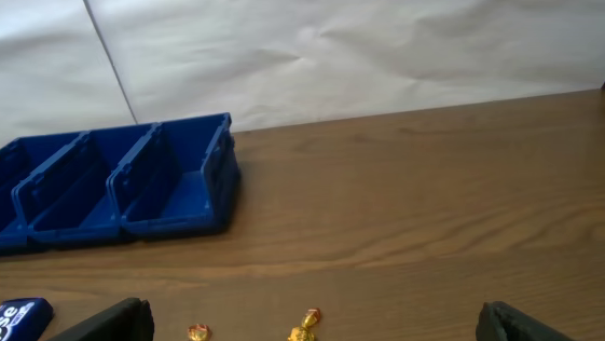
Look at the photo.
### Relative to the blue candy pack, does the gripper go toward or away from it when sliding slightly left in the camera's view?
toward

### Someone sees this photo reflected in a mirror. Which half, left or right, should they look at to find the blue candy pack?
right

